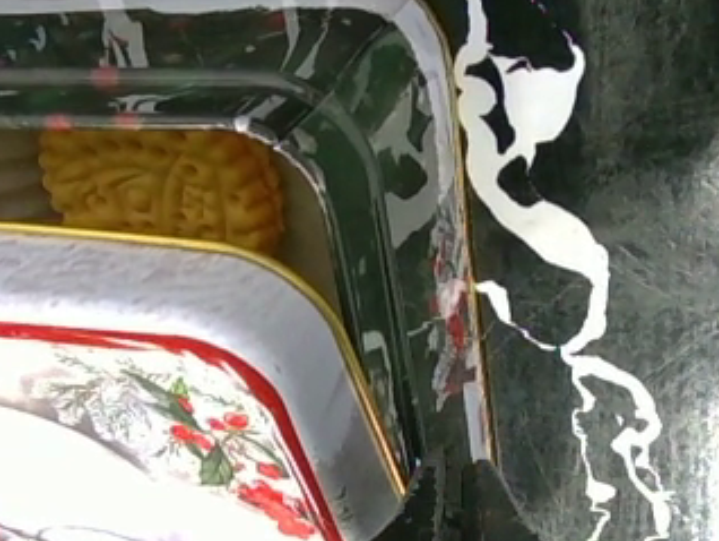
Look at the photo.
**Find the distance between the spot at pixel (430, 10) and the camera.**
152 millimetres

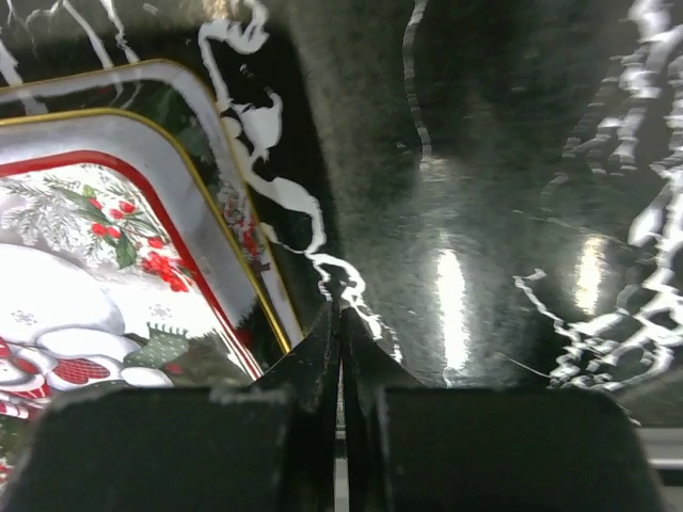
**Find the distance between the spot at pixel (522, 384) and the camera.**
216 millimetres

